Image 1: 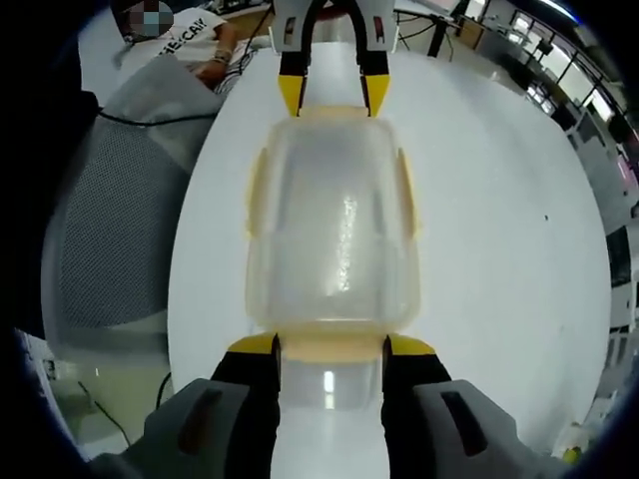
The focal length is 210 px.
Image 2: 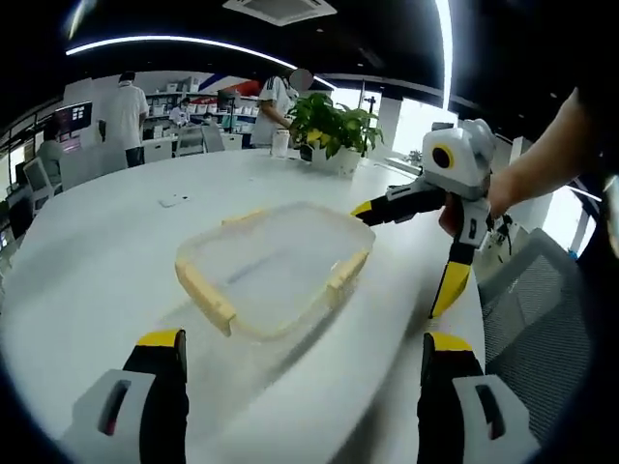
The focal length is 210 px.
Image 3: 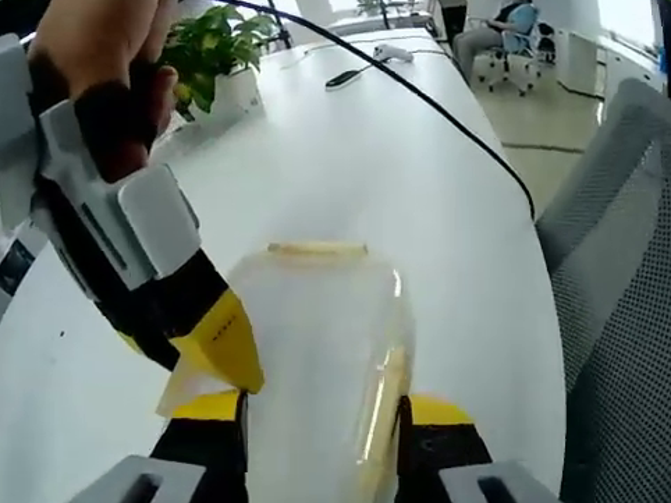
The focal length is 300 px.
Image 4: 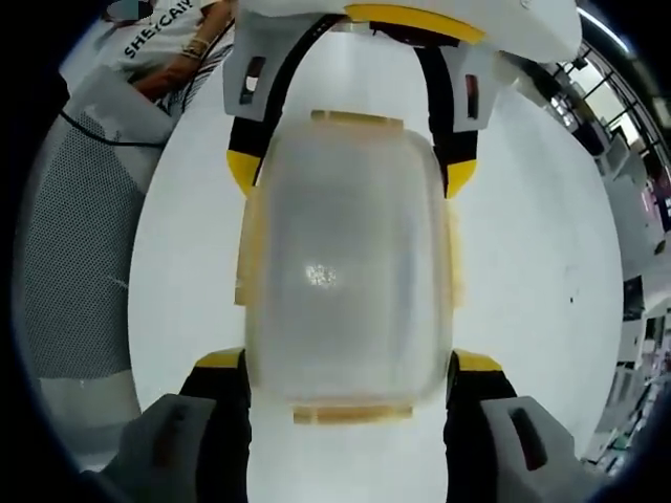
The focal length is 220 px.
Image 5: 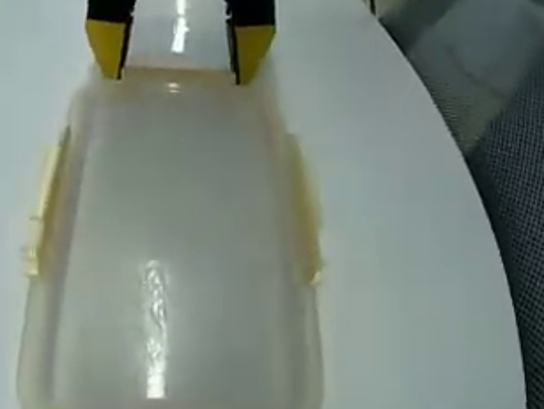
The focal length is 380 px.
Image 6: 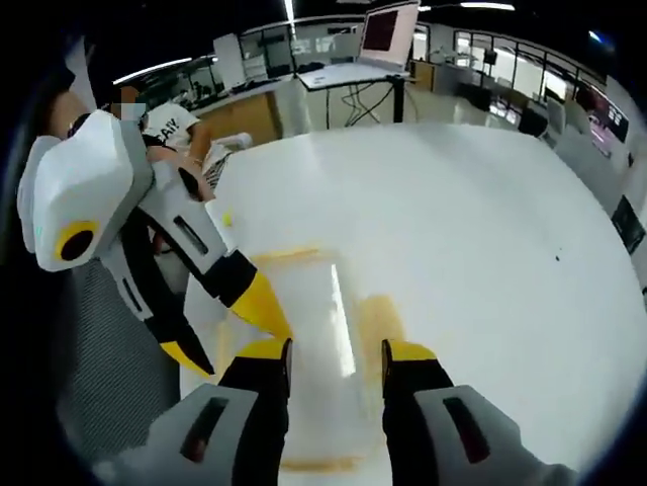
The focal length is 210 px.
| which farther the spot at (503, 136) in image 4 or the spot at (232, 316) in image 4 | The spot at (503, 136) in image 4. |
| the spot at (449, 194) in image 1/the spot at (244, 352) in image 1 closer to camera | The spot at (244, 352) in image 1. |
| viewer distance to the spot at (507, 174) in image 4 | 22.6 centimetres. |
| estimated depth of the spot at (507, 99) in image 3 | 217.3 centimetres. |
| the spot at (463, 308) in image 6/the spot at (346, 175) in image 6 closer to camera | The spot at (463, 308) in image 6. |
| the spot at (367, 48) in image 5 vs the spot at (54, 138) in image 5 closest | The spot at (54, 138) in image 5. |
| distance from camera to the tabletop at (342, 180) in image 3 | 34.2 centimetres. |
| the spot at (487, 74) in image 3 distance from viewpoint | 247.0 centimetres. |
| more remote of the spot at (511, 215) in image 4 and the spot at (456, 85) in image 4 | The spot at (511, 215) in image 4. |
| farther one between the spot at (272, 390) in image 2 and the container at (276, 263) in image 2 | The container at (276, 263) in image 2. |
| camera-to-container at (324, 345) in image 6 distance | 19.9 centimetres. |
